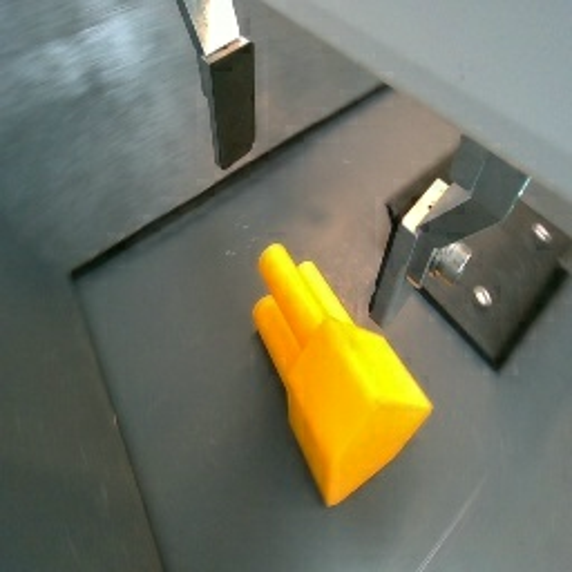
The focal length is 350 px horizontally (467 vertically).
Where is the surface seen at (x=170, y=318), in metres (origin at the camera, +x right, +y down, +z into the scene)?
(-0.077, 0.016, 0.247)

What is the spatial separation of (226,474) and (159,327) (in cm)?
9.3

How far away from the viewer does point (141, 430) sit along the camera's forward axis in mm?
209

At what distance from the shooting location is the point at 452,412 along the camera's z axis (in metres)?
0.210

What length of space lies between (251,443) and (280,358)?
0.041 m

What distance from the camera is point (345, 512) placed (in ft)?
0.607

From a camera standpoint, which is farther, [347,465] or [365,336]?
[365,336]

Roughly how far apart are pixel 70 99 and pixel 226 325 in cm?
17.3

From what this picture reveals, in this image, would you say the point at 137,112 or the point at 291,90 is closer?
the point at 137,112

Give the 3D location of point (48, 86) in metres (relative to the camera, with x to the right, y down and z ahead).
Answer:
(-0.169, -0.111, 0.252)

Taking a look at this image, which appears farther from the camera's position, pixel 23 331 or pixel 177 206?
pixel 177 206

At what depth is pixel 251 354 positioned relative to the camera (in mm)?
233

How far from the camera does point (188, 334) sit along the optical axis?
0.790 feet

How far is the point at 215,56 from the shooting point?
128 mm

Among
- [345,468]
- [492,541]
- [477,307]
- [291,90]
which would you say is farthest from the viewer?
[291,90]

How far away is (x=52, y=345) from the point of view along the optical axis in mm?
205

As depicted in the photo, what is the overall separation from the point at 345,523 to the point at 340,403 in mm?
64

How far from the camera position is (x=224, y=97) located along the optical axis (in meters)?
0.137

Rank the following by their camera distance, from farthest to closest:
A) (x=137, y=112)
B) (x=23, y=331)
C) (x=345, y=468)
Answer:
(x=137, y=112), (x=23, y=331), (x=345, y=468)

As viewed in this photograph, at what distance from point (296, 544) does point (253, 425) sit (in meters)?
0.054

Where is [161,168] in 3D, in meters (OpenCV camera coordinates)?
(-0.095, -0.073, 0.283)

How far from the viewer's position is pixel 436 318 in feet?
0.795

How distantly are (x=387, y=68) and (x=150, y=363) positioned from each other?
8.06 inches
